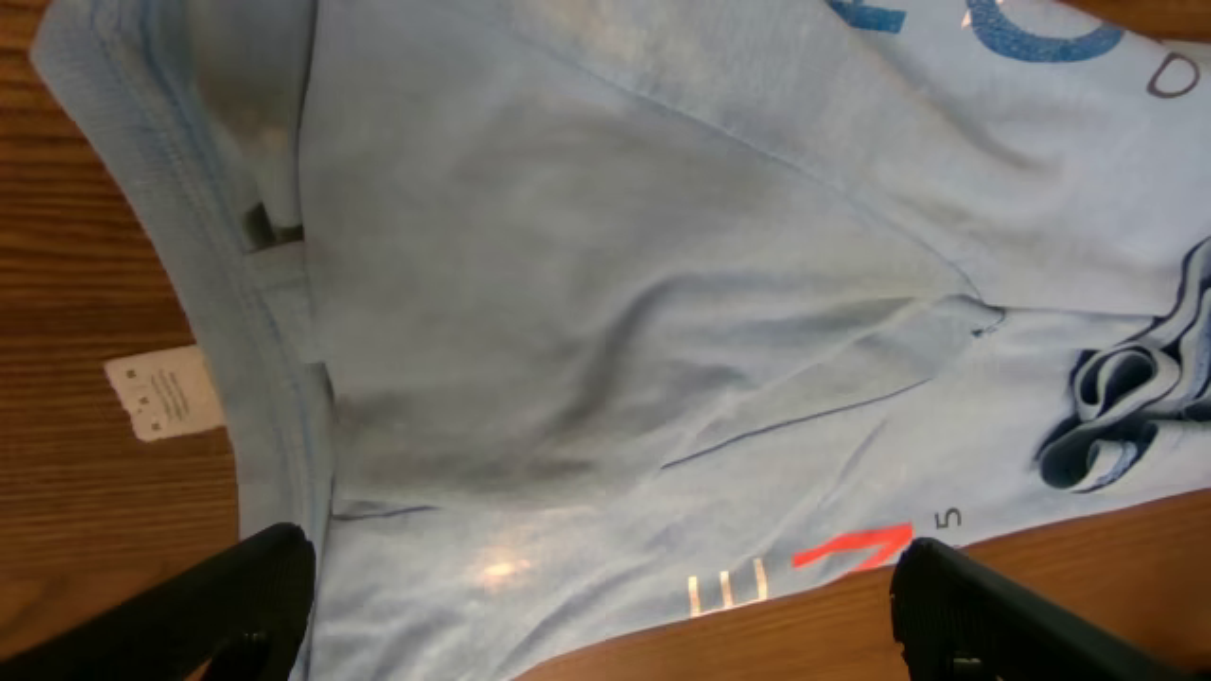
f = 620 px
true width of the small white tag (cm) ... 2.4
camera range to the small white tag (cm) ... 16.9
